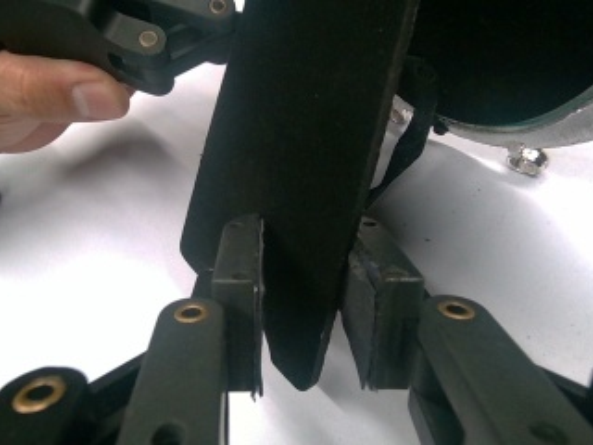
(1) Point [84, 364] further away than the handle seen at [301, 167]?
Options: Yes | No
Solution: Yes
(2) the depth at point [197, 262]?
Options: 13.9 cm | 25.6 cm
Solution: 13.9 cm
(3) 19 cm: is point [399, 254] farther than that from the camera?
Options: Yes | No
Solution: No
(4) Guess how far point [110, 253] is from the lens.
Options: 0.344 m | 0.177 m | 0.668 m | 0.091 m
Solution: 0.177 m
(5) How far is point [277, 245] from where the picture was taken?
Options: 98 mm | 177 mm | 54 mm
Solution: 98 mm
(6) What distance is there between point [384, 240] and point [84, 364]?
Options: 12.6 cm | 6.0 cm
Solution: 12.6 cm
